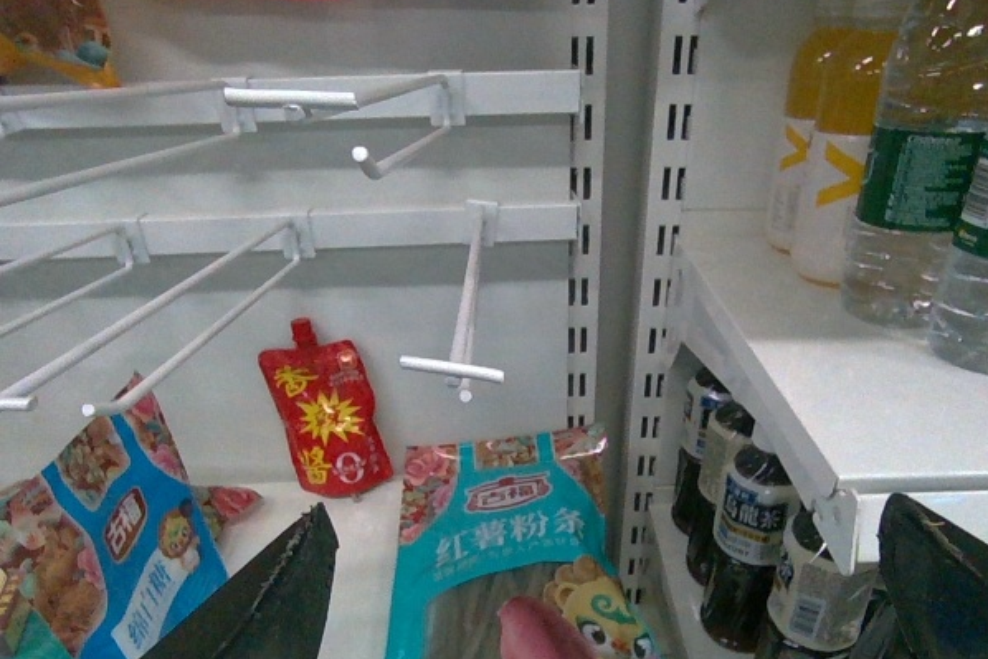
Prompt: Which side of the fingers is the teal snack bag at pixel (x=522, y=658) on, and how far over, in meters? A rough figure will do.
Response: 0.02 m to the left.

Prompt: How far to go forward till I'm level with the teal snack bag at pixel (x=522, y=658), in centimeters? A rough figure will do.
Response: Close to 21 cm.

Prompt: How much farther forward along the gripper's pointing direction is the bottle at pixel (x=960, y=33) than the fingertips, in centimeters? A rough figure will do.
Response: It's 30 cm.

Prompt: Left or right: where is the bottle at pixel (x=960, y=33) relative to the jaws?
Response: Right, no doubt.

